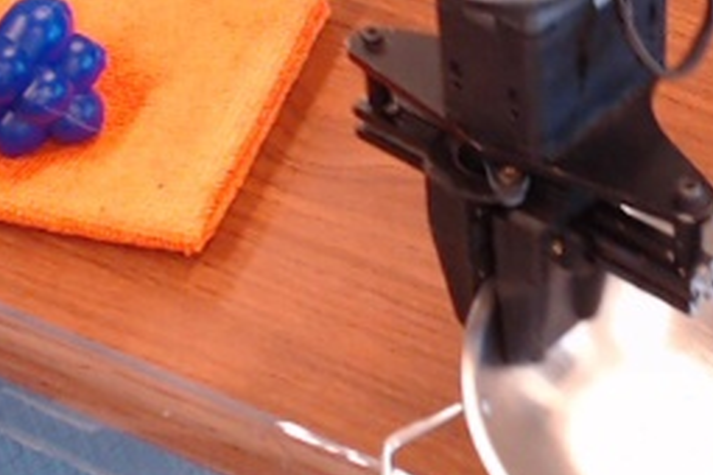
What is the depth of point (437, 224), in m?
0.393
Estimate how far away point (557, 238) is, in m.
0.370
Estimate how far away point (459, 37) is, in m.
0.357
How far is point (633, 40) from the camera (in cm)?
37.3
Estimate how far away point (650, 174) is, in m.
0.358
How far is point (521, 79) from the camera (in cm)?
35.0
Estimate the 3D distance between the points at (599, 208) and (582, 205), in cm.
0.5
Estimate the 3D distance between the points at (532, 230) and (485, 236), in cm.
3.1
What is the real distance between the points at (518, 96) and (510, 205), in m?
0.041
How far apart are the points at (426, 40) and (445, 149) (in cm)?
2.7
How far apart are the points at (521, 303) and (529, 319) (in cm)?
0.5
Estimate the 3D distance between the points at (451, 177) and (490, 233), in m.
0.024
